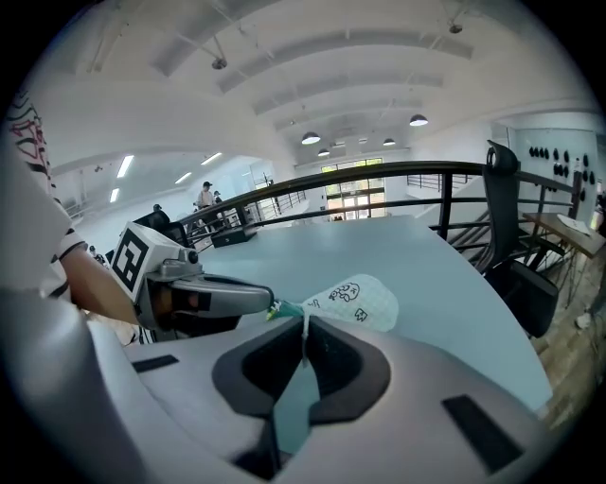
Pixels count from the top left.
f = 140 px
which nearer point (345, 229) vs point (300, 119): point (345, 229)
which nearer point (258, 296) vs point (432, 211): point (258, 296)
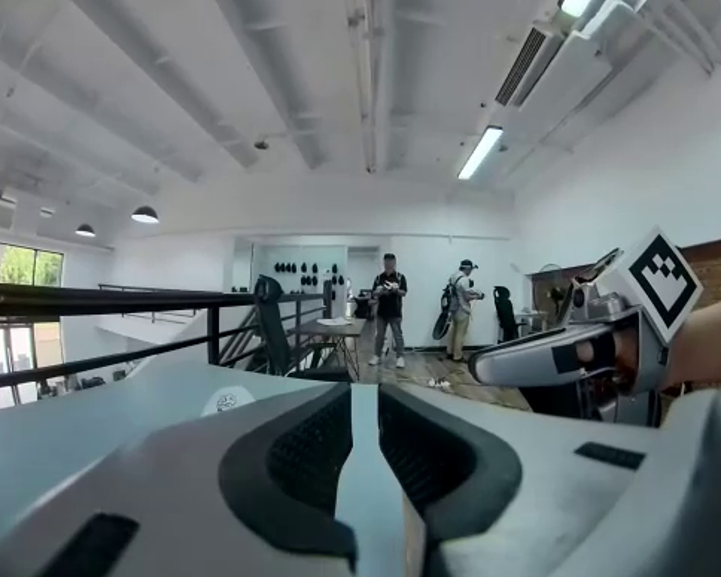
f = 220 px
which nearer point (195, 395) vs point (267, 157): point (195, 395)
which nearer point (489, 149) vs point (434, 363): point (489, 149)
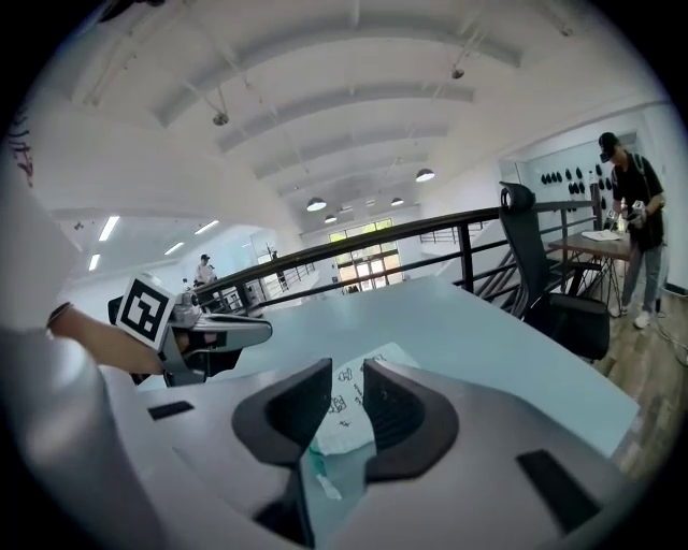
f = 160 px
which nearer point (392, 142) vs point (295, 183): point (392, 142)
which nearer point (274, 245) vs point (206, 190): point (206, 190)
